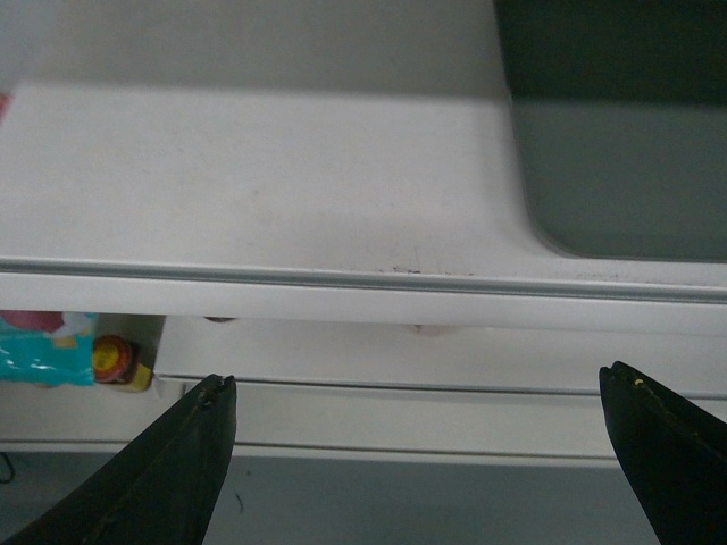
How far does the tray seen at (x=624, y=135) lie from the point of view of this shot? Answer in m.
Its depth is about 0.284 m.
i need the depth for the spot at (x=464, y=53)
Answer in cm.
That's 31.6 cm.
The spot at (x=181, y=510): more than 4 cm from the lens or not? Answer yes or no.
Yes
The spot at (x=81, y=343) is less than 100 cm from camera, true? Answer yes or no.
Yes
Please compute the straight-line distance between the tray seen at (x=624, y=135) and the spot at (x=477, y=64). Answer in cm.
approx 10.6 cm
